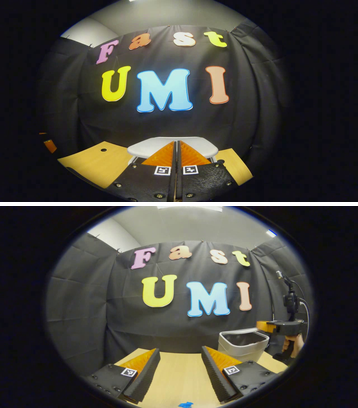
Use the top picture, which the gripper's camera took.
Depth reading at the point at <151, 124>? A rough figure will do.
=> 535 mm
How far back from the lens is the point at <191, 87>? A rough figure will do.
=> 524 mm
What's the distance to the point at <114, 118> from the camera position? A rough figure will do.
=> 537 mm
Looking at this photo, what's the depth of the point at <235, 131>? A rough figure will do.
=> 543 mm
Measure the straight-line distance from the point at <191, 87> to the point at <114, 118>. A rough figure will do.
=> 602 mm
